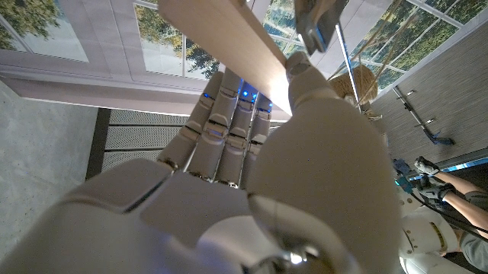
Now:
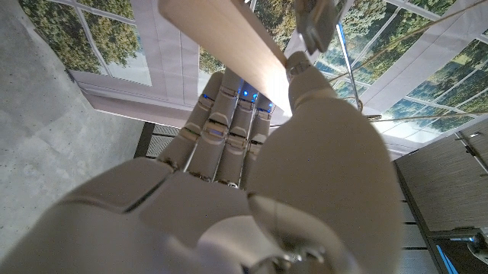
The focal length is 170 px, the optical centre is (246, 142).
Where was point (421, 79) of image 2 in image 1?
[359, 38]
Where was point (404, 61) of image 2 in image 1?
[343, 20]
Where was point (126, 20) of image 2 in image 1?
out of view
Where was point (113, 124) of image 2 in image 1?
[55, 116]
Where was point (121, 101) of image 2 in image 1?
[54, 84]
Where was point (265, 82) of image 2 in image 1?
moved
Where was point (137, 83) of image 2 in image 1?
[69, 59]
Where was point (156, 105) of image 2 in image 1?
[100, 85]
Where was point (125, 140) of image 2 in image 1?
[75, 134]
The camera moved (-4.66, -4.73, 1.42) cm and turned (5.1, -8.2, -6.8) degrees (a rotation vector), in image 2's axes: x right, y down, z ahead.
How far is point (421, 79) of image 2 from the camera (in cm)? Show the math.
In image 1: (359, 38)
Lens distortion: small, but non-square pixels can throw off triangulation
Estimated depth ≈ 55.5 cm
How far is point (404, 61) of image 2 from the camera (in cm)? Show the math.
In image 1: (343, 20)
Lens distortion: small, but non-square pixels can throw off triangulation
Estimated depth ≈ 50.4 cm
